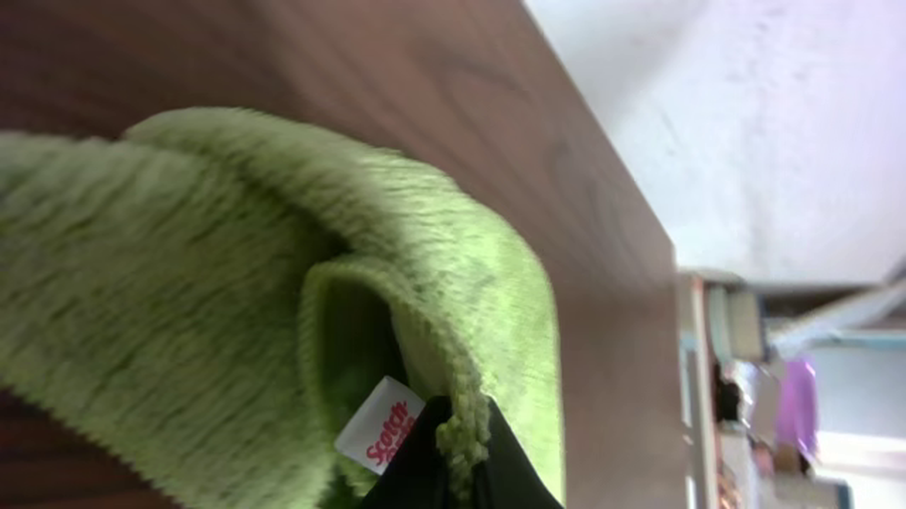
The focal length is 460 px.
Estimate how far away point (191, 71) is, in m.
0.109
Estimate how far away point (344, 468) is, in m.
0.105
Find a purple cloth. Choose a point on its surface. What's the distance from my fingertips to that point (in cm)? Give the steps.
Where the fingertips would meet: pixel (452, 417), depth ≈ 9.5 cm
Purple cloth: pixel (797, 416), depth ≈ 135.5 cm
Forward = object depth − fingertip depth = 135.5 − 9.5 = 126.0 cm
Right of the fingertips ≈ 101.7 cm
Down from the fingertips ≈ 44.7 cm
Straight-line distance = √(forward² + right² + down²) = √(126.0² + 101.7² + 44.7²) = 168.0 cm
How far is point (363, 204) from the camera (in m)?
0.100
